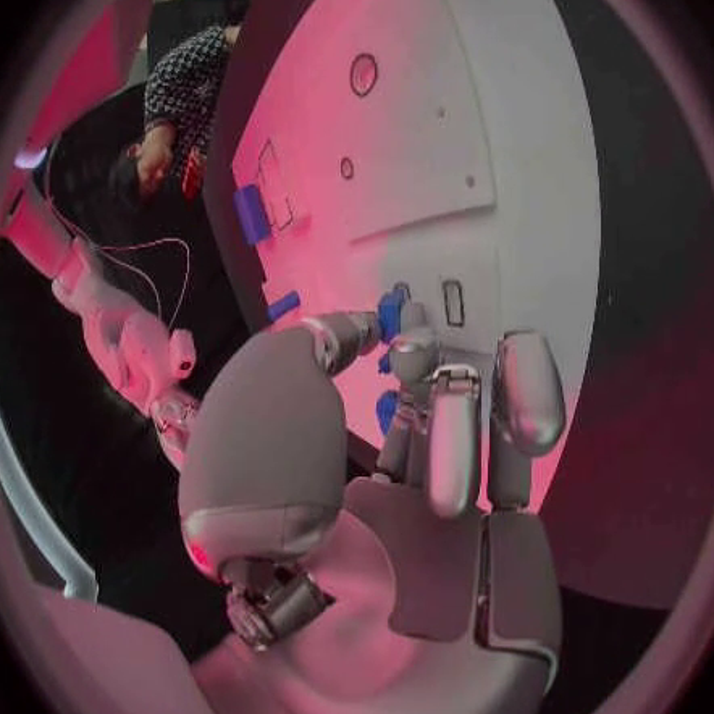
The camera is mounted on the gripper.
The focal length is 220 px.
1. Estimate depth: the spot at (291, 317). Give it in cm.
28.5 cm
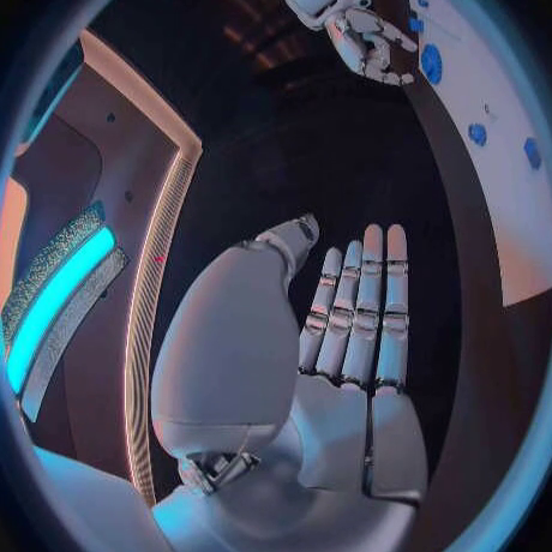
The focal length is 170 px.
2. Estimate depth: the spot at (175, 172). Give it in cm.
130.1 cm
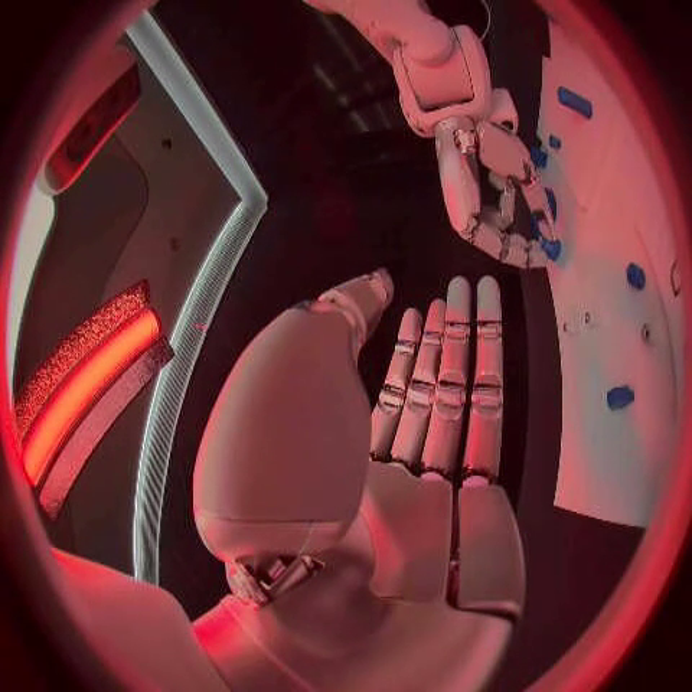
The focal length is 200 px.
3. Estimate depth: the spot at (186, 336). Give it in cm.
119.0 cm
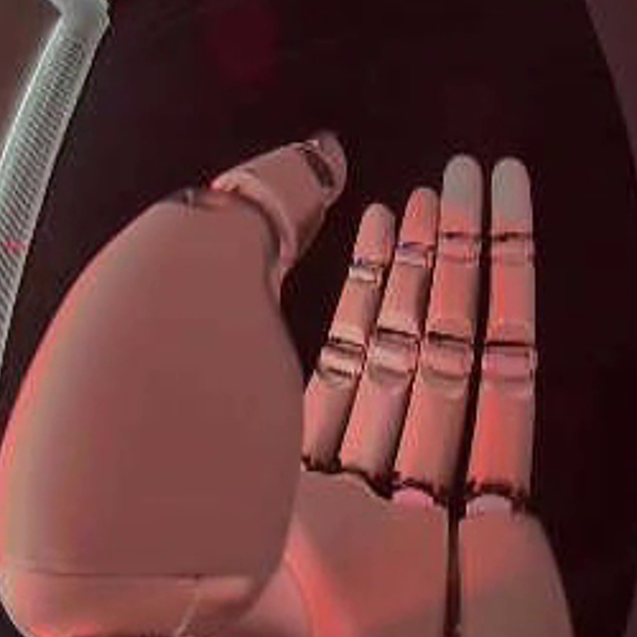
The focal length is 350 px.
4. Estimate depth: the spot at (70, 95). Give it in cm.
115.4 cm
